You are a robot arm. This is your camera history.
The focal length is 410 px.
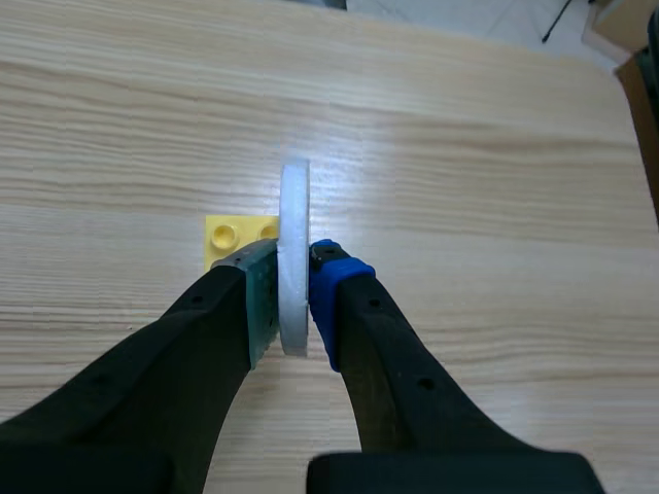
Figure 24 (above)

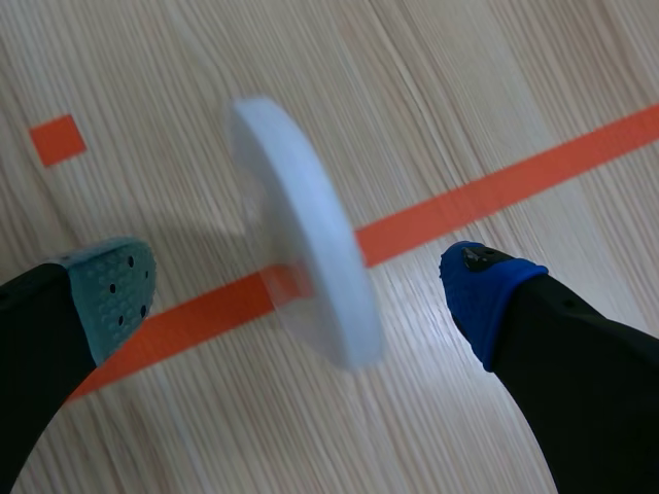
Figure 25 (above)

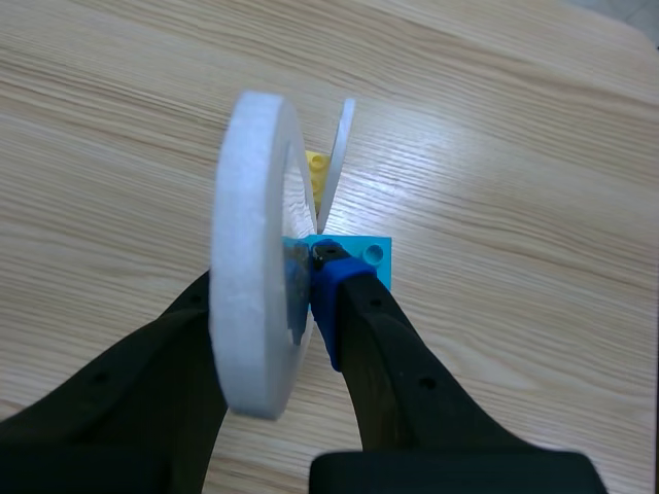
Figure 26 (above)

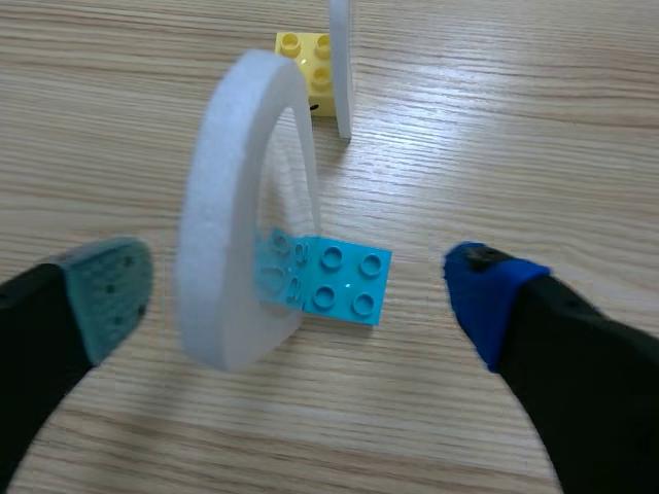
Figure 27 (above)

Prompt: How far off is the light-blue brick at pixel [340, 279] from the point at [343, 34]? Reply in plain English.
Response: The segment joining the point at [343, 34] and the light-blue brick at pixel [340, 279] has a length of 91 millimeters.

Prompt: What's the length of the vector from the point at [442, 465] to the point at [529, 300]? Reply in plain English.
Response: distance from the point at [442, 465] to the point at [529, 300] is roughly 126 millimeters

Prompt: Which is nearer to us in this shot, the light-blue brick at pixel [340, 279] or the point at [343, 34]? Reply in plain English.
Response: From the camera's viewpoint, the closer of the light-blue brick at pixel [340, 279] and the point at [343, 34] is the point at [343, 34].

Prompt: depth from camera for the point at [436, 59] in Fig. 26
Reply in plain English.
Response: The point at [436, 59] in Fig. 26 lies at roughly 321 millimeters from the camera.

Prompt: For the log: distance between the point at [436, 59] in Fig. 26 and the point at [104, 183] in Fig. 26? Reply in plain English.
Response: A string stretched from the point at [436, 59] in Fig. 26 to the point at [104, 183] in Fig. 26 would measure 261 millimeters.

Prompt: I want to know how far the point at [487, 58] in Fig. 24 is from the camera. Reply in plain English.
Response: The point at [487, 58] in Fig. 24 appears at a camera distance of 294 millimeters.

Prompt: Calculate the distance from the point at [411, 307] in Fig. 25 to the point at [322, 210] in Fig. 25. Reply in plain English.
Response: The Euclidean distance from the point at [411, 307] in Fig. 25 to the point at [322, 210] in Fig. 25 measures 66 millimeters.

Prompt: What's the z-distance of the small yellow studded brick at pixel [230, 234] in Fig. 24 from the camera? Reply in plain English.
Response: The image puts the small yellow studded brick at pixel [230, 234] in Fig. 24 at a depth of 216 millimeters.

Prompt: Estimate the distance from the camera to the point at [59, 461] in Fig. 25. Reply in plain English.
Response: The point at [59, 461] in Fig. 25 sits 167 millimeters from the camera.

